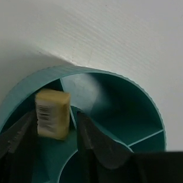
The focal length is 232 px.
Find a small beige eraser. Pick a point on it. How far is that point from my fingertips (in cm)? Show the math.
Where the fingertips would meet: pixel (55, 117), depth: about 14.9 cm
Small beige eraser: pixel (52, 114), depth: about 15.8 cm
Ahead = object depth - fingertip depth = 15.8 - 14.9 = 0.9 cm
Right of the fingertips: about -0.3 cm
Down from the fingertips: about 0.0 cm
Total distance = sqrt(ahead^2 + right^2 + down^2) = sqrt(0.9^2 + (-0.3)^2 + 0.0^2) = 0.9 cm
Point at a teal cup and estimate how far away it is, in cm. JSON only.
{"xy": [135, 94], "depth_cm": 20.3}
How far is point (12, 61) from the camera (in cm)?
24.6
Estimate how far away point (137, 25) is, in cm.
28.2
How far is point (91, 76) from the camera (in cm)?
24.5
